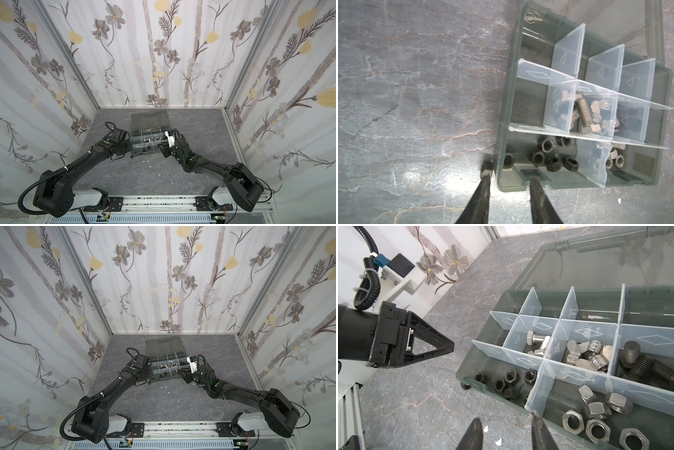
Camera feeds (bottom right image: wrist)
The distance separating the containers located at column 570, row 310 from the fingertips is 21.8 cm.
